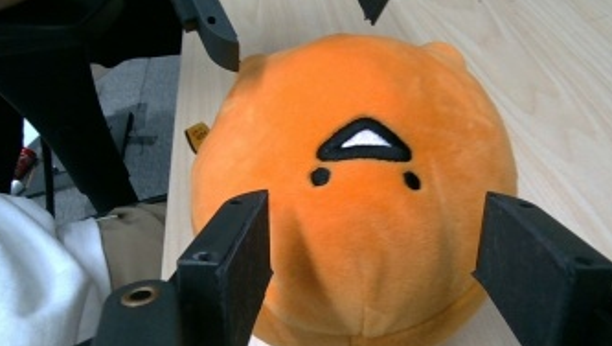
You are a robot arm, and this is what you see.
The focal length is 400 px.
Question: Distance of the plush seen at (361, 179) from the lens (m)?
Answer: 0.112

